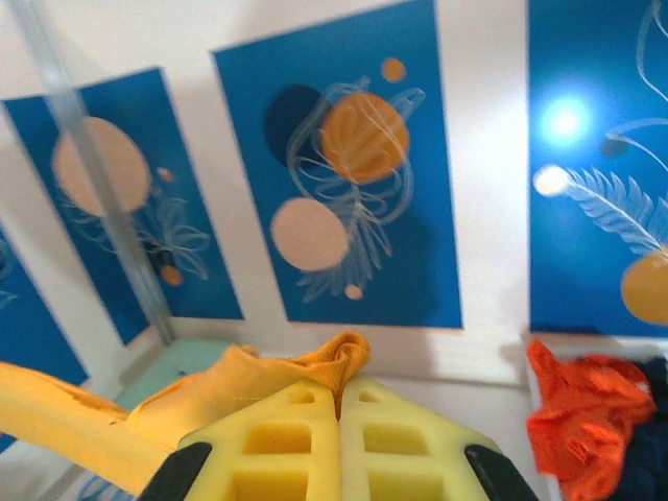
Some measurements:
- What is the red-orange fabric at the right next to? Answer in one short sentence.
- The red-orange fabric is next to a dark navy fabric.
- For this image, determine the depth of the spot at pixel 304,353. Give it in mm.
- Approximately 1030 millimetres.
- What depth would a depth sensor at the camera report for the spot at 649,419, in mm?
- Approximately 604 millimetres.
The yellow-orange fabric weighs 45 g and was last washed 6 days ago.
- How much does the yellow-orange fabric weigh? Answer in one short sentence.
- The yellow-orange fabric weighs 45 g.
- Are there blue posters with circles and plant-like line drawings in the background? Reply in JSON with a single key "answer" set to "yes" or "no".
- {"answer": "yes"}
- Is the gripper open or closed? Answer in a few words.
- Closed, pinching yellow-orange fabric
